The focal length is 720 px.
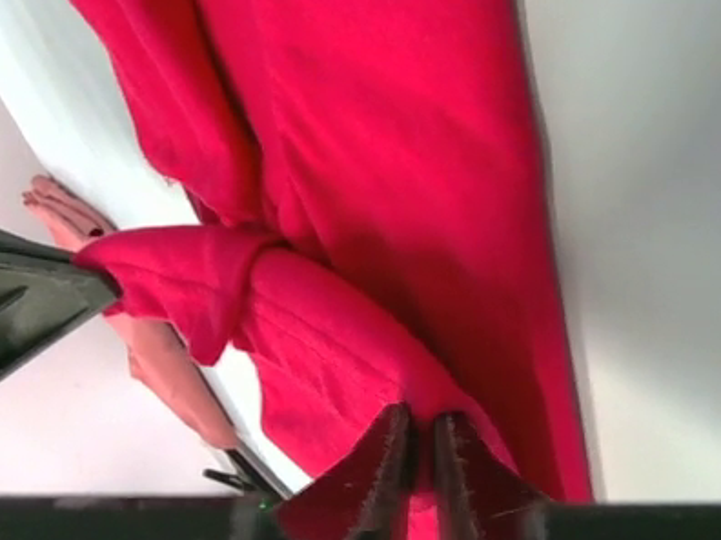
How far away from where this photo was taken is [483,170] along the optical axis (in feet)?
0.466

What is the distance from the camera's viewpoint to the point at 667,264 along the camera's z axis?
4.71 inches

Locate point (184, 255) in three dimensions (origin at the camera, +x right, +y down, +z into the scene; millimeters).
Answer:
(-60, -5, 251)

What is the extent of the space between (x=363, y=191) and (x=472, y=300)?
3.8 centimetres

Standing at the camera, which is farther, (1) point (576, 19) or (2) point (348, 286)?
(2) point (348, 286)

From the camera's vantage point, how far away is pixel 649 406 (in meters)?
0.150

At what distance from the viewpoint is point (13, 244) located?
1.037ft

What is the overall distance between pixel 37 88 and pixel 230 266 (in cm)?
34.3

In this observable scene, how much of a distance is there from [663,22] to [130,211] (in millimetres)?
445

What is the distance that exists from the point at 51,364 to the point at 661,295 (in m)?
0.884

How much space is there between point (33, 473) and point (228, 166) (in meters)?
0.844

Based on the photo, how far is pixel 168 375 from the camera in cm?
68.6

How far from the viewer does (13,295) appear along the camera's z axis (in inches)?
12.55

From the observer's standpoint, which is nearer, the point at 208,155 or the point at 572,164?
the point at 572,164

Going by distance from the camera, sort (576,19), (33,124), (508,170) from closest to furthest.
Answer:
(576,19), (508,170), (33,124)

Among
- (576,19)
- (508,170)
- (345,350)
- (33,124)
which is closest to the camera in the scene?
(576,19)

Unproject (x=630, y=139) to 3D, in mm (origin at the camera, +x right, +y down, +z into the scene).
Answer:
(43, -21, 109)

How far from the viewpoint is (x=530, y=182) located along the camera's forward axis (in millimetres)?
135

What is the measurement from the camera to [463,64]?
0.130 metres

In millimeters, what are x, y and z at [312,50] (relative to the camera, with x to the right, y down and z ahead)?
(-11, -49, 161)

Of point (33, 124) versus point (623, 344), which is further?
point (33, 124)

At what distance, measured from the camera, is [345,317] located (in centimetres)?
19.7

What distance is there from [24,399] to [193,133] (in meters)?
0.774
